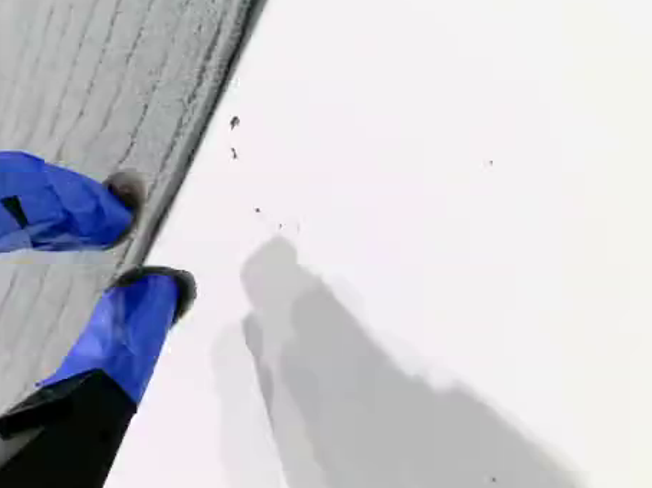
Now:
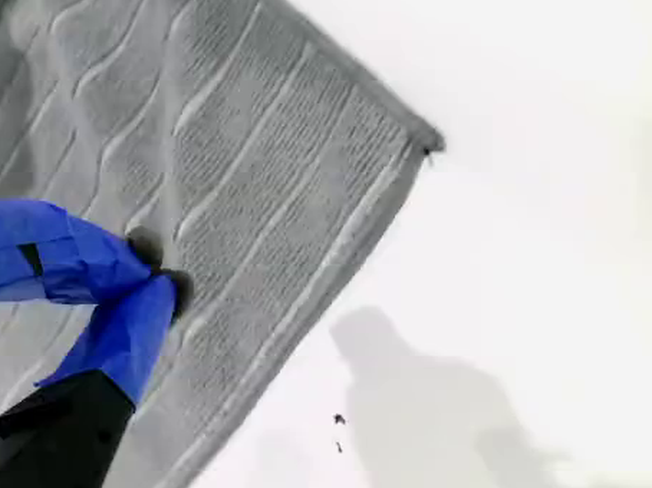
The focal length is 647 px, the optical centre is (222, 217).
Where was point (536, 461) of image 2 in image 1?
[408, 57]
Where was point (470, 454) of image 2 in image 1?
[344, 94]
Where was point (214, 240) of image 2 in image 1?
[144, 18]
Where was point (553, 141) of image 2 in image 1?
out of view
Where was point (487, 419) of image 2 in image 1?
[357, 40]
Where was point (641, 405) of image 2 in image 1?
out of view
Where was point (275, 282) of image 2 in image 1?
[184, 24]
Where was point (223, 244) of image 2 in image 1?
[150, 17]
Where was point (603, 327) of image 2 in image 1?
out of view
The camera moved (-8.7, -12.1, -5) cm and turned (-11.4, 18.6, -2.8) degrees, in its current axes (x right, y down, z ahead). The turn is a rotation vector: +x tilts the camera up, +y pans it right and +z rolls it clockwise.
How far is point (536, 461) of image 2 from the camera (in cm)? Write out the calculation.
In image 1: (408, 57)
Lens distortion: small
With the camera's turn undone = (408, 57) rotated by (11.4, -18.6, 2.8) degrees = (209, -75)
Parallax in y = -75 − 461 = -536 px
Pixels from centre = -75 − 217 = -292 px
Depth = (focal length × move down − pixels from centre × move ahead) ÷ parallax = (647 × (-12.1) − (-292) × (-5)) ÷ (-536) = (-7828.7 − 1460) ÷ (-536) = -9288.7 ÷ (-536) = 17.3 cm
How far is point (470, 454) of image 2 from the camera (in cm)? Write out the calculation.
In image 1: (344, 94)
Lens distortion: small
With the camera's turn undone = (344, 94) rotated by (11.4, -18.6, 2.8) degrees = (142, -44)
Parallax in y = -44 − 454 = -498 px
Pixels from centre = -44 − 217 = -261 px
Depth = (focal length × move down − pixels from centre × move ahead) ÷ parallax = (647 × (-12.1) − (-261) × (-5)) ÷ (-498) = (-7828.7 − 1305) ÷ (-498) = -9133.7 ÷ (-498) = 18.3 cm
